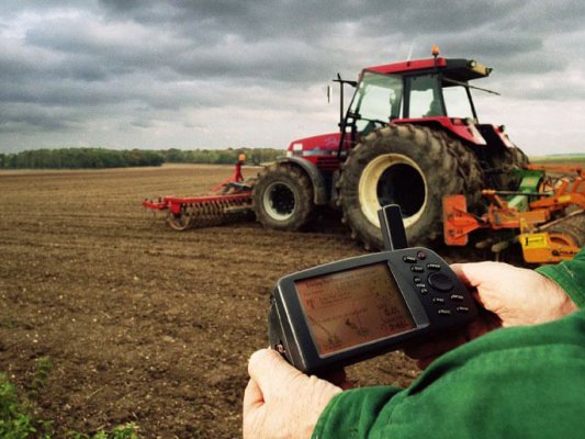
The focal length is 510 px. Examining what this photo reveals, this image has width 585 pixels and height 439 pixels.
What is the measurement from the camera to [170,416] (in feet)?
8.22

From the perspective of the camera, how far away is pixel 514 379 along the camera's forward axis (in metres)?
0.46

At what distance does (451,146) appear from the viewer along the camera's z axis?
17.1 ft

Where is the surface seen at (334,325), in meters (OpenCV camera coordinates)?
(0.08, 0.20, 0.96)

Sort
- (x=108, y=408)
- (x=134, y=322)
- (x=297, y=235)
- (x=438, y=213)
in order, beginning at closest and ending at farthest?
(x=108, y=408) < (x=134, y=322) < (x=438, y=213) < (x=297, y=235)

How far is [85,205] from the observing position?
1137cm

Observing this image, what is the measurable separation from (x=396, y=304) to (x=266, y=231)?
6.24 m

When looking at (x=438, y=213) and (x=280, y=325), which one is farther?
(x=438, y=213)

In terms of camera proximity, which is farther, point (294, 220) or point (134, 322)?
point (294, 220)

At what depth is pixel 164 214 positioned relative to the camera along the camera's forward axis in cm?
1021

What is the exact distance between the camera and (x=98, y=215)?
9.58 meters

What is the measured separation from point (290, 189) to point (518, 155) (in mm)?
3138

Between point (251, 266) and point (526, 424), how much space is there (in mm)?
4953

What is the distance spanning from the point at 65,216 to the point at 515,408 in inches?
396

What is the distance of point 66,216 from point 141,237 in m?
3.16

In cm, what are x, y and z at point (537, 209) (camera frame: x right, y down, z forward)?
(255, -11, 530)

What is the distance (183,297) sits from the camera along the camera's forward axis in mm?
4280

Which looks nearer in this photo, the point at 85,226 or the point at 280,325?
the point at 280,325

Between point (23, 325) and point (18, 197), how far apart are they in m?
11.8

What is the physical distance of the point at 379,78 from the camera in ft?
20.5

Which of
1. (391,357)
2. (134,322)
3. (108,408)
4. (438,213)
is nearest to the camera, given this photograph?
(108,408)

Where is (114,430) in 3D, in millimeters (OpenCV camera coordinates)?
(-812, 965, 2333)

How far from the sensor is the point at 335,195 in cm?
629
